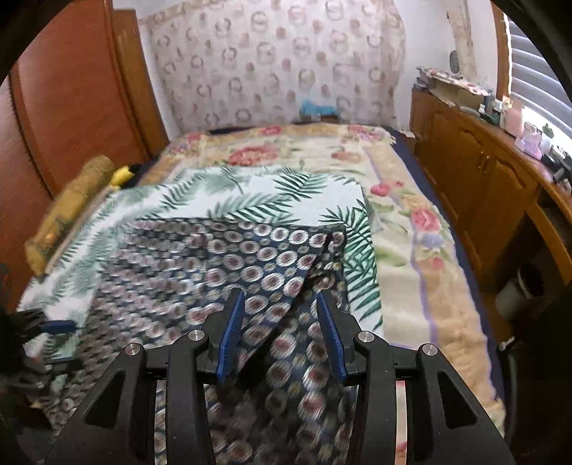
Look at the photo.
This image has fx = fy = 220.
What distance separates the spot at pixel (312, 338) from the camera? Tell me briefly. Maybe 15 cm.
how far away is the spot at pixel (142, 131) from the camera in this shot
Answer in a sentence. That's 110 cm.
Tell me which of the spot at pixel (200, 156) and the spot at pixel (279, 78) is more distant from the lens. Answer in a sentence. The spot at pixel (279, 78) is farther.
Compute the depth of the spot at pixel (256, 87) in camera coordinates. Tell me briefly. Close to 161 cm.
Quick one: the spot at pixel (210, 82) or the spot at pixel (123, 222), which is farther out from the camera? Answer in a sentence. It's the spot at pixel (210, 82).
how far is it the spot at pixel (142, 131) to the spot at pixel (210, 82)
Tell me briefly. Around 91 cm.
